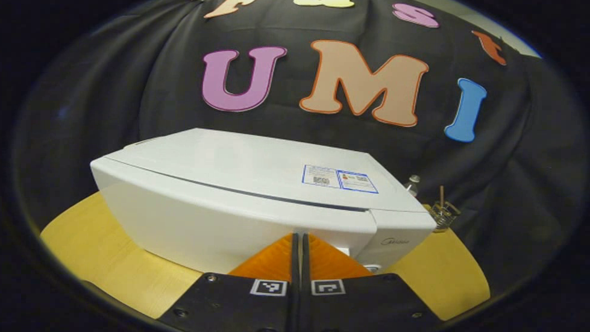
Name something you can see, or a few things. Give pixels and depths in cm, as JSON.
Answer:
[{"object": "bottle", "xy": [413, 183], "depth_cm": 45.4}, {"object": "white microwave oven", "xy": [229, 199], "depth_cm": 14.5}]

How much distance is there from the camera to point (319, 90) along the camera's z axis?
0.505 metres

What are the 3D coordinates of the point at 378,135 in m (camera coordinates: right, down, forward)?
(0.250, -0.103, 0.530)

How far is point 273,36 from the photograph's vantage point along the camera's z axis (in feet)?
1.558

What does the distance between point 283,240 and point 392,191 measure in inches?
5.65

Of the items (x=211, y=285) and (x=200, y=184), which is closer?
(x=211, y=285)

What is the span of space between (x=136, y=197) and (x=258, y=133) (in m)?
0.469

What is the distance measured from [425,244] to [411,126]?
399 mm

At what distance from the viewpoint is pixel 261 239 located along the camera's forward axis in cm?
14.6

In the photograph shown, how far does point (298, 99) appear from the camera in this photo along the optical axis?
0.528 m

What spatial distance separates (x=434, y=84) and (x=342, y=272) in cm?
65.1

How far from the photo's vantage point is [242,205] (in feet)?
0.465

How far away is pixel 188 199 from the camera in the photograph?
5.32 inches

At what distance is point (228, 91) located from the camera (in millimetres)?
558

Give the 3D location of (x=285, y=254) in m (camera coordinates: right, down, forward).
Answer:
(-0.006, 0.063, 0.109)

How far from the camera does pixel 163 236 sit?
167 millimetres

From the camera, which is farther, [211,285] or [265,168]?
[265,168]

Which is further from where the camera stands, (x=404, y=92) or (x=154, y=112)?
(x=154, y=112)
